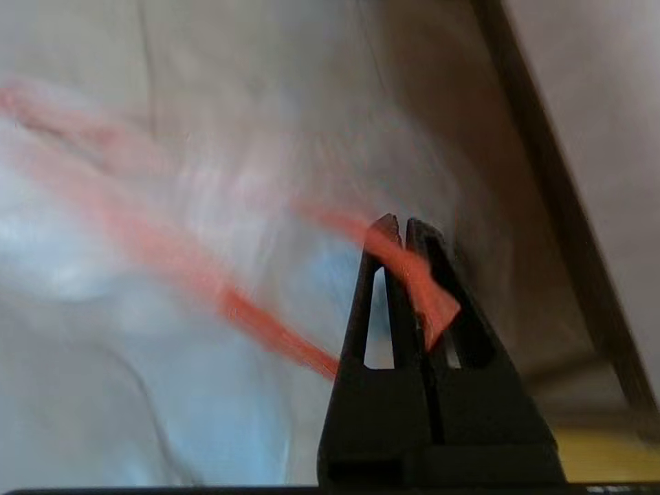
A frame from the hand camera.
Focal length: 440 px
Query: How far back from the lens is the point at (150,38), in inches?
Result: 22.9 in
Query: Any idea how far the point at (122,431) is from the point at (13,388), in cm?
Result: 9.6 cm
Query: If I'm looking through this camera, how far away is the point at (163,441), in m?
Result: 0.406 m
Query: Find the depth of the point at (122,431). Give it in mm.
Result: 400 mm
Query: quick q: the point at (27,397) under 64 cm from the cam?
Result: yes
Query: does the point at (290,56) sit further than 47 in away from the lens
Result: no
